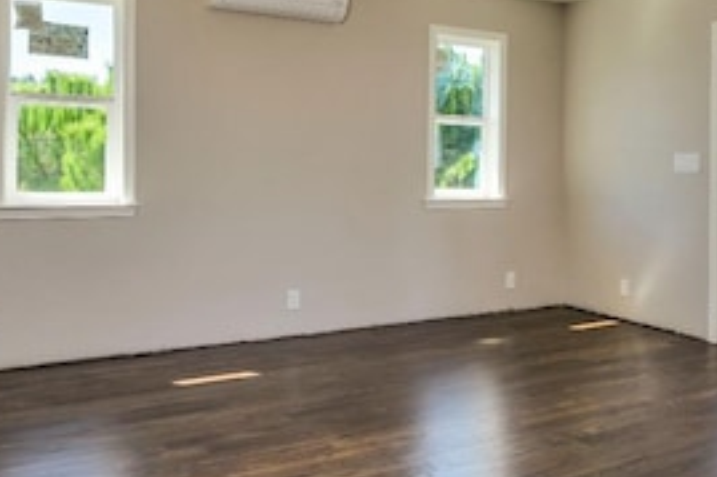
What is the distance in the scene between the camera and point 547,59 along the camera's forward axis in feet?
20.6

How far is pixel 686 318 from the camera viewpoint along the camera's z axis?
533cm

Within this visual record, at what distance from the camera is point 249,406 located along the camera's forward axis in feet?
13.3

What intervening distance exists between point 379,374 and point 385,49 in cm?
234

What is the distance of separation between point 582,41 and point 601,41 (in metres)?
0.22

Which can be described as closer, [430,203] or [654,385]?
[654,385]

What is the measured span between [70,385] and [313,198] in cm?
184

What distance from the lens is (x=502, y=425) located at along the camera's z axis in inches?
145

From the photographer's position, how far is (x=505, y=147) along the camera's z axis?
619 cm

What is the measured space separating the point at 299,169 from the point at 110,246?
125 cm

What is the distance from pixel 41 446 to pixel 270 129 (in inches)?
95.9

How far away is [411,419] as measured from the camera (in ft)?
12.4

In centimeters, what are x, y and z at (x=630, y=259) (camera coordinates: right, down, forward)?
(203, 16, 581)

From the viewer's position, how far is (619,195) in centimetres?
586

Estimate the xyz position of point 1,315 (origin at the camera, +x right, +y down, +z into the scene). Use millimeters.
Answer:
(-1916, 398, 4810)

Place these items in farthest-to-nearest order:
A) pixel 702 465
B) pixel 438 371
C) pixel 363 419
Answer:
pixel 438 371 → pixel 363 419 → pixel 702 465

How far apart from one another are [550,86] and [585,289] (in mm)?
1659

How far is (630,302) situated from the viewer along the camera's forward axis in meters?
5.84

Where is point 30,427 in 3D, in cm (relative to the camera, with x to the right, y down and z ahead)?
(-139, 80, 385)

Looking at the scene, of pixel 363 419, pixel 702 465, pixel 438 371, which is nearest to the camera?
pixel 702 465

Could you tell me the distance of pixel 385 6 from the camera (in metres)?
5.61

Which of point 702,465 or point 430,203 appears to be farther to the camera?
point 430,203
